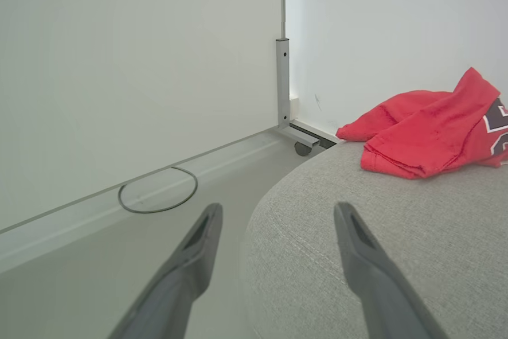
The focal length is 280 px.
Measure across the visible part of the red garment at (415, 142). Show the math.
Physical size ≈ 16.0 cm
Endpoints: (361, 162), (506, 109)
Size in the image = sqrt((506 - 361)^2 + (162 - 109)^2) = 154 px
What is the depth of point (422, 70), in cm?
69.0
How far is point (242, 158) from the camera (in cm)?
104.4
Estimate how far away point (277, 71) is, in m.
0.90
